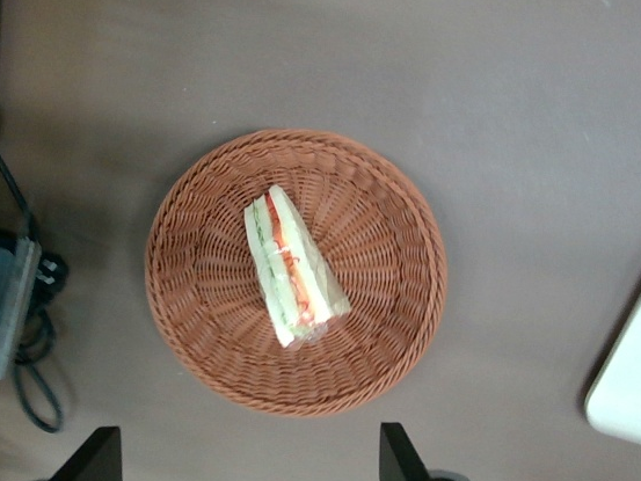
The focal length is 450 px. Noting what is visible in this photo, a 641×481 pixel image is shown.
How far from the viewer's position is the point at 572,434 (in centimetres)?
52.5

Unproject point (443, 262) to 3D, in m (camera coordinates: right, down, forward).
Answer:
(0.115, 0.021, 0.424)

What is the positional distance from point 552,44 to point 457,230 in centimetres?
19.5

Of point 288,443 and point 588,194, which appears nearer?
point 588,194

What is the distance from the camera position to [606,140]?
0.45 metres

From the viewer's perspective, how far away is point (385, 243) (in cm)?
46.4

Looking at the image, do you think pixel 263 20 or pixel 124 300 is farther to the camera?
pixel 124 300

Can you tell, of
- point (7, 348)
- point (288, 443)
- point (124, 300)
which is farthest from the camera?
point (288, 443)

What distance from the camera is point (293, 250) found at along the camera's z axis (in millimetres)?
395

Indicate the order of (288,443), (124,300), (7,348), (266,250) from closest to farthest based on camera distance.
(266,250) < (7,348) < (124,300) < (288,443)

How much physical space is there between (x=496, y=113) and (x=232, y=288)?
323 mm

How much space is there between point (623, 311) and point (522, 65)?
0.935 ft

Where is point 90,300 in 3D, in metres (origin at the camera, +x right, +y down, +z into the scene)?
(-0.261, 0.069, 0.503)

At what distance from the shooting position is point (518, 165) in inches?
17.96

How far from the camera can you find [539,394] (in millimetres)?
515

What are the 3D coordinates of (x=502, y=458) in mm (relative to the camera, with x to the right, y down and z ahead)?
(220, 263, 536)

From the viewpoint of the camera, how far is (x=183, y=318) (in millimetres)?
467

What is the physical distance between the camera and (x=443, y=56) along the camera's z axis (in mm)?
435

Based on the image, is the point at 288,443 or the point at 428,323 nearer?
the point at 428,323

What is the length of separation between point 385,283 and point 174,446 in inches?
13.15

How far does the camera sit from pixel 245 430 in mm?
537

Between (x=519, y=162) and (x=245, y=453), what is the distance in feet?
1.51

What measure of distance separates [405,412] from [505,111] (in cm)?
34.8
